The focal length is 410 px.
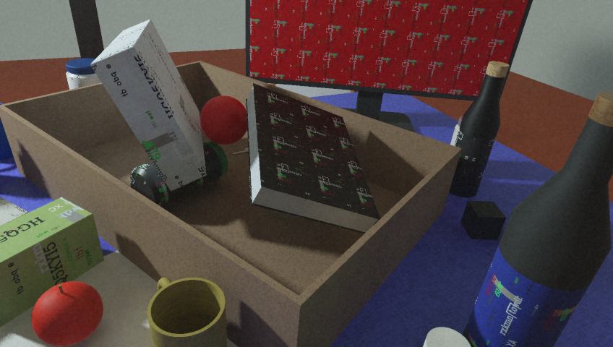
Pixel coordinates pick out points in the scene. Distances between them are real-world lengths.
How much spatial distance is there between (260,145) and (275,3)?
0.45 meters

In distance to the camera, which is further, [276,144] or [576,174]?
[276,144]

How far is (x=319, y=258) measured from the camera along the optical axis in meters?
0.56

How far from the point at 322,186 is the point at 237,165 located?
29.8 centimetres

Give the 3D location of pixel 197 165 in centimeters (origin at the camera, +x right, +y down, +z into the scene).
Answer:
(-14.9, -1.0, 55.8)

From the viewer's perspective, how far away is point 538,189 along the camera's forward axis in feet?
1.13

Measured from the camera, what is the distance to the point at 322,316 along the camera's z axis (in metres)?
0.39

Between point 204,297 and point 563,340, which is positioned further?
point 563,340

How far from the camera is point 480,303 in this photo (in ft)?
1.32

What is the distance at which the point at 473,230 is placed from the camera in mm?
617

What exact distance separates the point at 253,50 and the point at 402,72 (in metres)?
0.33

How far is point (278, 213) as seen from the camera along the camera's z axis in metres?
0.62

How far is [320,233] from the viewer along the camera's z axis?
607mm

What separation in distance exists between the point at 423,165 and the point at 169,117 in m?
0.40

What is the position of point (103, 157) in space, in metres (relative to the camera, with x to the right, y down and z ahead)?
(-0.374, -0.029, 0.749)

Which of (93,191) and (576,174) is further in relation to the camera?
(93,191)

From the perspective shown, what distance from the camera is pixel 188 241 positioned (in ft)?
1.36
